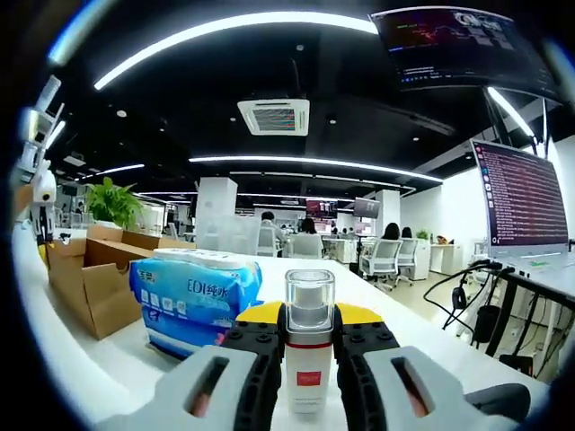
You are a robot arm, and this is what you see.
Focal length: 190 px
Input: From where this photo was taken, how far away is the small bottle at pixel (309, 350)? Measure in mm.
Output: 86 millimeters
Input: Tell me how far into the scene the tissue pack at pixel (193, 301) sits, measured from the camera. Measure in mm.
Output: 138 millimeters
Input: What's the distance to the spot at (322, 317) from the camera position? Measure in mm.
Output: 94 millimeters
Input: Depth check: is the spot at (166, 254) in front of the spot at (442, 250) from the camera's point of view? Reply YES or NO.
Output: YES
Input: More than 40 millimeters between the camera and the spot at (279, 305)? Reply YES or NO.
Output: YES
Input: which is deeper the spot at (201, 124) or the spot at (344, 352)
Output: The spot at (201, 124)
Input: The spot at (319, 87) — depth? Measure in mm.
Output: 2080 millimeters
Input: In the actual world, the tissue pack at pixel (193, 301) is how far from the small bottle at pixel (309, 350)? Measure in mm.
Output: 114 millimeters
